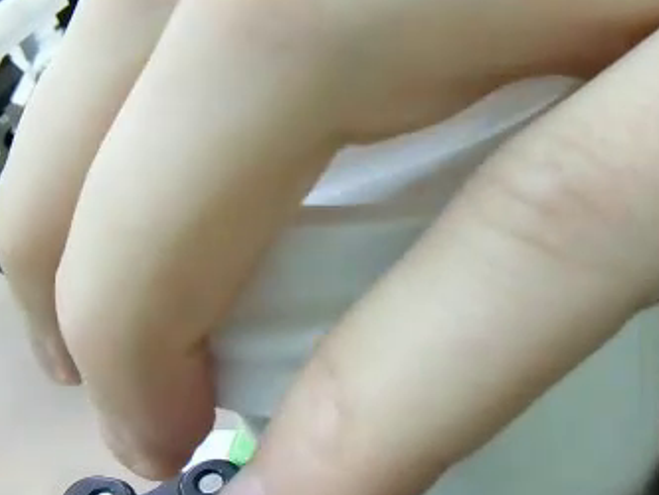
Pick the nearer of the spot at (x=2, y=406) and the spot at (x=501, y=393).
Answer: The spot at (x=501, y=393).
please estimate depth for the spot at (x=208, y=373)
Report lengths in centimetres.
Answer: ~9.1 cm.
depth from camera for the spot at (x=252, y=248)
Report lengths in centimetres.
Answer: ~7.8 cm.
Estimate how far from the lens the spot at (x=616, y=189) is. Report lengths in centimetres.
Answer: ~5.9 cm.
